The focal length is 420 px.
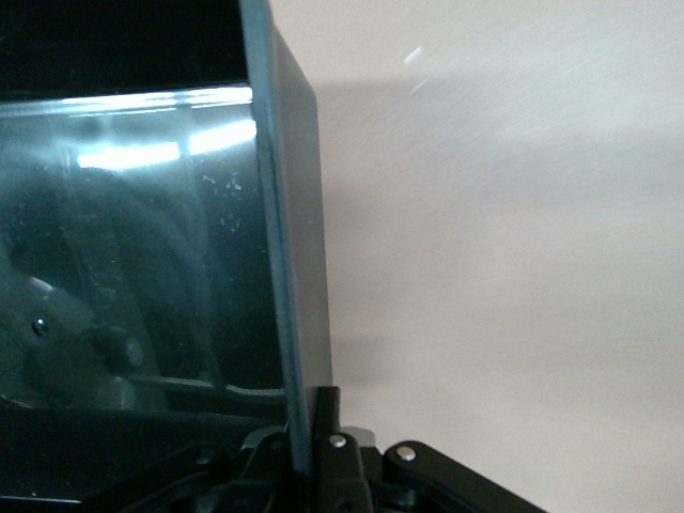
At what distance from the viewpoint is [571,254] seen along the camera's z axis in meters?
0.211

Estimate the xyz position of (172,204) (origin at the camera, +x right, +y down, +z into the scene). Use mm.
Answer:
(-79, -25, 190)

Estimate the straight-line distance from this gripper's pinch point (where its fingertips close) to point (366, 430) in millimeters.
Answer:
85

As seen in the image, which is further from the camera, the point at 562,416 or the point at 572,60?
the point at 562,416

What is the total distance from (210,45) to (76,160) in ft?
0.333

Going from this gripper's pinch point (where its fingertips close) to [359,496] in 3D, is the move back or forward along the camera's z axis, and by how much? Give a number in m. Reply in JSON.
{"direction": "back", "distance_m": 0.077}

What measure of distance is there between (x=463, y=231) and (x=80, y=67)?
180 mm

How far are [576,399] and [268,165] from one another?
0.748ft

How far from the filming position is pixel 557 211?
0.679 ft

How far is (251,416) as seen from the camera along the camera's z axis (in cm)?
21.7

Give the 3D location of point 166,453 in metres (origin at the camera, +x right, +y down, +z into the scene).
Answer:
(-0.092, 0.101, 0.211)

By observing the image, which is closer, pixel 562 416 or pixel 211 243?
pixel 211 243

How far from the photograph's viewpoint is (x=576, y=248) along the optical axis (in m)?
0.211

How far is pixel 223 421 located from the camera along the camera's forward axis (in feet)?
0.716

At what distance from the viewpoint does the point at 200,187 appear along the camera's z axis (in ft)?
0.614

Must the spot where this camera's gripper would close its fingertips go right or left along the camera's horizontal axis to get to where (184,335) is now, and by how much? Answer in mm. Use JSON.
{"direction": "left", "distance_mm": 70}

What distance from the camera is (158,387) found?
0.714 ft

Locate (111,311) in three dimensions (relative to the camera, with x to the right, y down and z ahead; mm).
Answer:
(-118, 27, 208)

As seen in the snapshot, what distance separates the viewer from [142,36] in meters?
0.126

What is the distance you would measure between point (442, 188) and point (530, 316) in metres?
0.084

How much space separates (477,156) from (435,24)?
6.4 cm

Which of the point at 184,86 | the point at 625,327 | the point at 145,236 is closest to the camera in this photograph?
the point at 184,86

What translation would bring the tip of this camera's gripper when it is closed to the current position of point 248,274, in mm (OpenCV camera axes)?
(-34, -52, 31)

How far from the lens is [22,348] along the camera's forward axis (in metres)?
0.220

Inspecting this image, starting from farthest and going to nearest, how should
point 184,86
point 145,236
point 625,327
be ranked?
point 625,327 > point 145,236 > point 184,86

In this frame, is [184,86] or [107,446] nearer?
[184,86]

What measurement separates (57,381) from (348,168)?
0.195 metres
